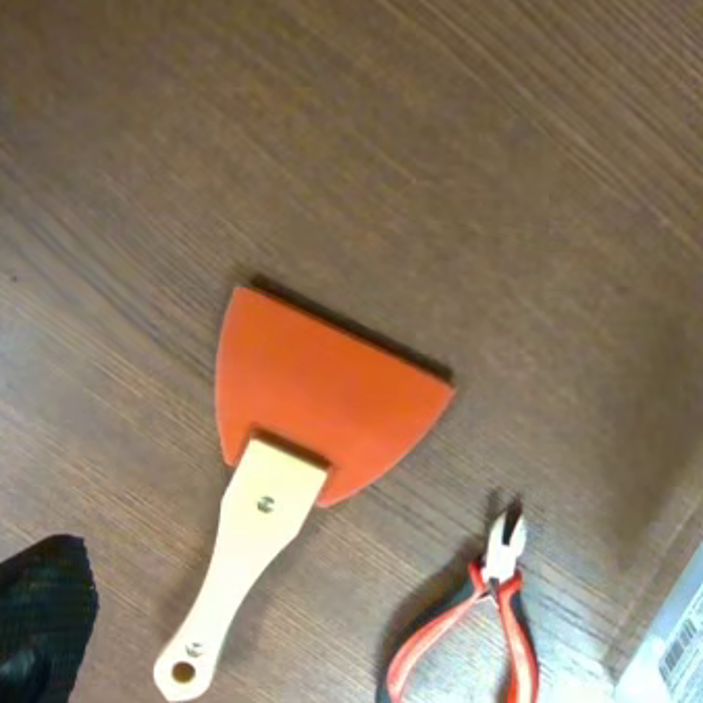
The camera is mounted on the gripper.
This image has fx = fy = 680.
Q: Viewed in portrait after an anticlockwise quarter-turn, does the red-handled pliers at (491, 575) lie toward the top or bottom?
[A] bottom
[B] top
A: B
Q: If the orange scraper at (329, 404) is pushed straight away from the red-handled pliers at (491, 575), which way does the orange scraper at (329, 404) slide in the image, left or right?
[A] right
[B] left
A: B
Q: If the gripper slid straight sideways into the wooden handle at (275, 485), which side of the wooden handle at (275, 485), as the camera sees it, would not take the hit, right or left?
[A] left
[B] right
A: A
